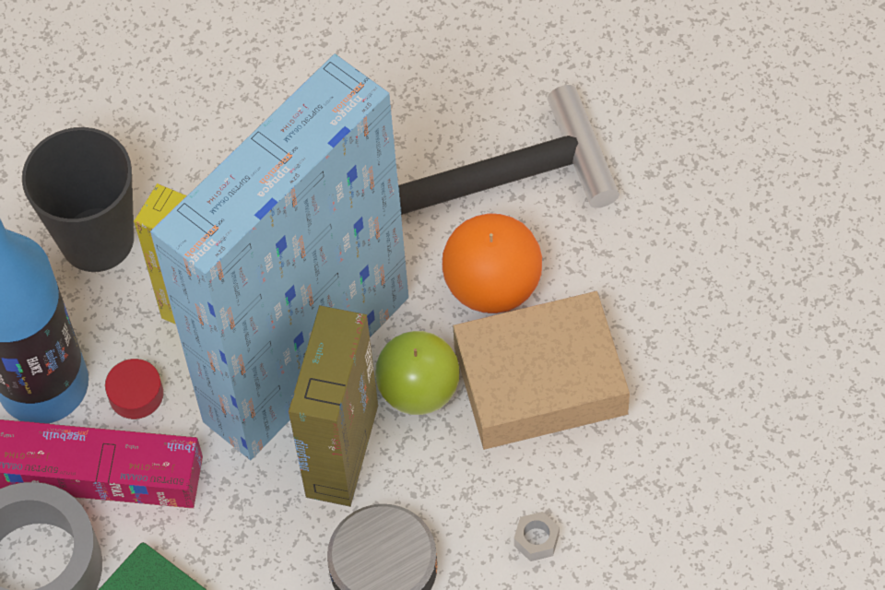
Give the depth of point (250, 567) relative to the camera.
2.02 m
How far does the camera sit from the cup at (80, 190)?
2.15 m
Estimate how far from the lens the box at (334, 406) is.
1.90 m
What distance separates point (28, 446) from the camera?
2.03 m
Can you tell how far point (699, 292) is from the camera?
2.12 m
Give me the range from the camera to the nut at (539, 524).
2.02 m
